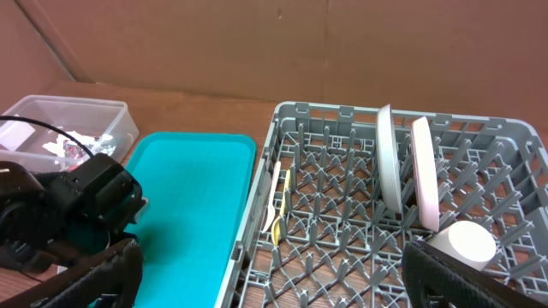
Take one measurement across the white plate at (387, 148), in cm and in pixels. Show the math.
Actual size ≈ 15.8 cm
Edge pixels: (381, 109), (394, 211)
Size in pixels = √((394 − 381)² + (211 − 109)²) = 103 px
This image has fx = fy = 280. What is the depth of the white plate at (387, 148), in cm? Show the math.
Depth = focal length × actual size / size in pixels = 280 × 15.8 / 103 = 43.0 cm
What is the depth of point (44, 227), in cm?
28.7
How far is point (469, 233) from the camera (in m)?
0.377
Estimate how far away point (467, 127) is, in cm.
53.8
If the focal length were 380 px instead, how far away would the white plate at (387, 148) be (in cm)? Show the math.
Depth = focal length × actual size / size in pixels = 380 × 15.8 / 103 = 58.3 cm
